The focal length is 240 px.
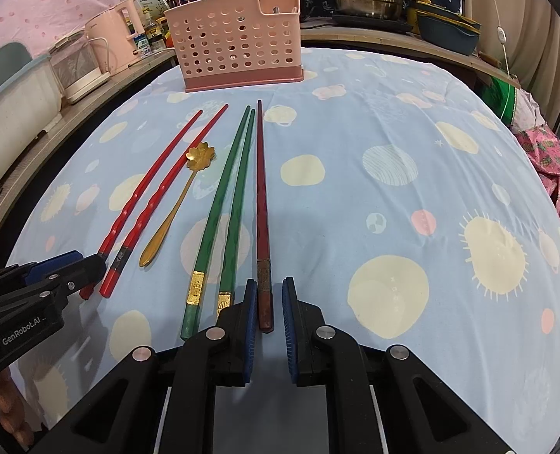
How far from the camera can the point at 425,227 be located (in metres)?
0.138

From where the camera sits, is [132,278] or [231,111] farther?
[231,111]

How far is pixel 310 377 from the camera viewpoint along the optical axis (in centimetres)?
6.3

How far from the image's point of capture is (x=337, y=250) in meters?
0.136

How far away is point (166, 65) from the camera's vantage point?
0.510 meters

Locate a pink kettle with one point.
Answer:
(118, 33)

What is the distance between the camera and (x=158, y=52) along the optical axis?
0.547 m

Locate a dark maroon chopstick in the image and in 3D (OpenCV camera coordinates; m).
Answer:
(261,215), at (-0.012, -0.008, 0.154)

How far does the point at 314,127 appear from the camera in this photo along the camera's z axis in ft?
0.690

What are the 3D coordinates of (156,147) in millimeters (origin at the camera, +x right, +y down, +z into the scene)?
(-134, -87, 227)

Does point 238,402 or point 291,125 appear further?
point 291,125

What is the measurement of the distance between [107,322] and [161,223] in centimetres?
8.4

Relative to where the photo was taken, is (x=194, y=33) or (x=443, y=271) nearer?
(x=443, y=271)

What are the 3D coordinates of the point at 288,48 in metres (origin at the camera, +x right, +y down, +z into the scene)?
(0.014, -0.243, 0.260)

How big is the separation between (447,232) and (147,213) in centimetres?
21.8

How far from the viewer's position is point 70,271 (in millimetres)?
105

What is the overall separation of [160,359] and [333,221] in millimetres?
121

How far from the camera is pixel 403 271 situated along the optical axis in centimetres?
12.3

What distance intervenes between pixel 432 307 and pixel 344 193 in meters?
0.094
